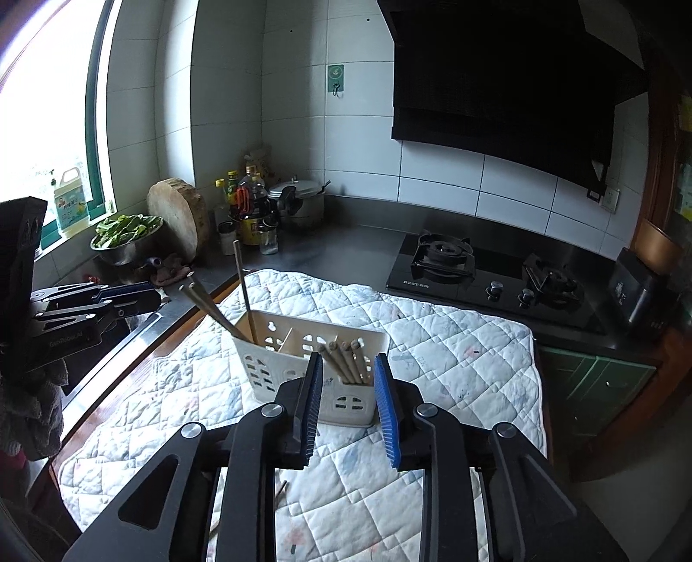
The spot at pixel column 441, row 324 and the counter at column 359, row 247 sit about 48.0 cm from each other.
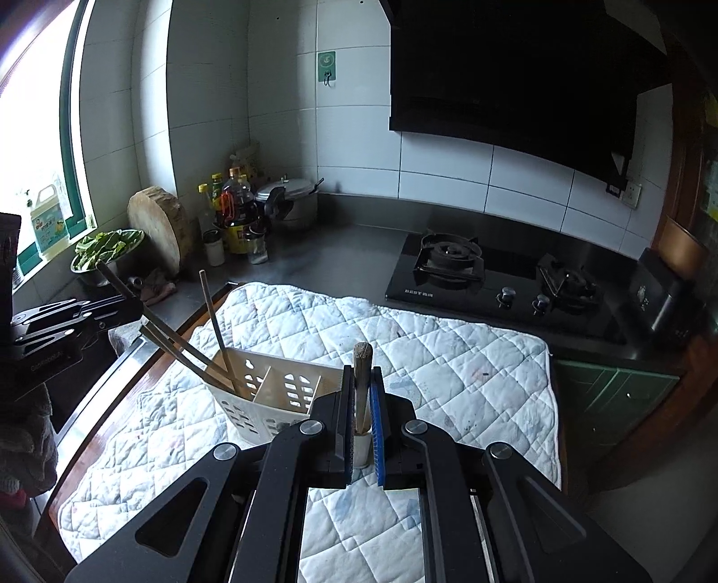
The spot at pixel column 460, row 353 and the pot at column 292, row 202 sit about 70.8 cm from each other.
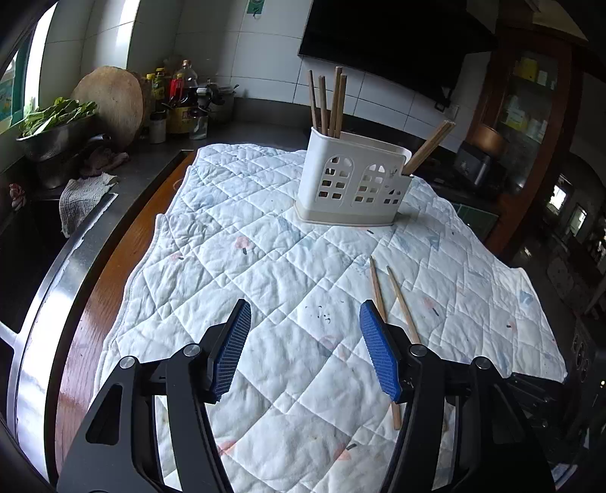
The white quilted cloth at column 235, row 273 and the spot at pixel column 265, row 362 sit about 11.4 cm from each other.
